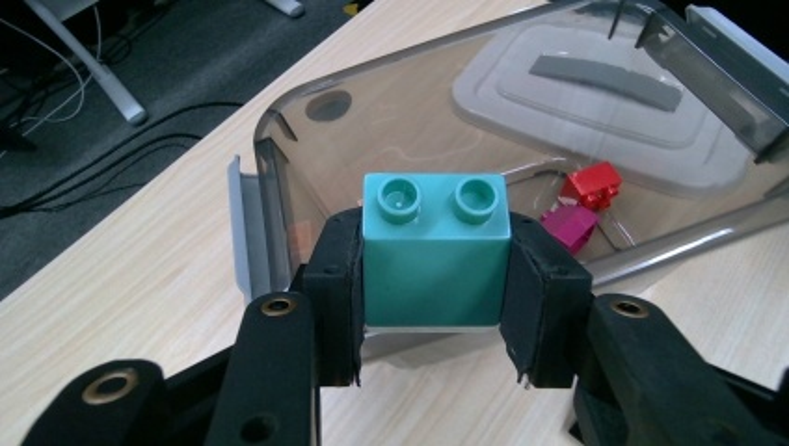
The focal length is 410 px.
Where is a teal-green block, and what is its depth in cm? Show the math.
Location: (434, 214)
Endpoints: (436, 173), (436, 329)
Apparent size = 329 - 173 = 156 px
Physical size ~ 3.8 cm
Distance = focal length * physical size / apparent size = 410 * 3.8 / 156 = 10.0 cm
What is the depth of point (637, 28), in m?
0.229
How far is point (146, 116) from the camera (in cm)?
145.2
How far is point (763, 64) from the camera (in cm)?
18.6
